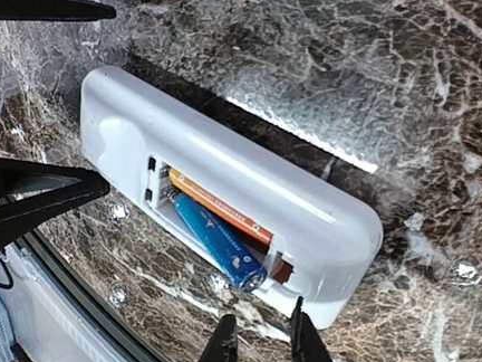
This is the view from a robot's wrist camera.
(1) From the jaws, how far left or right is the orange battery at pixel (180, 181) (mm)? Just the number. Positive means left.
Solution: 28
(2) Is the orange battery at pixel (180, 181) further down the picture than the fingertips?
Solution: No.
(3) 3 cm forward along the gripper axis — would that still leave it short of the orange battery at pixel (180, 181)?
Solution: Yes.
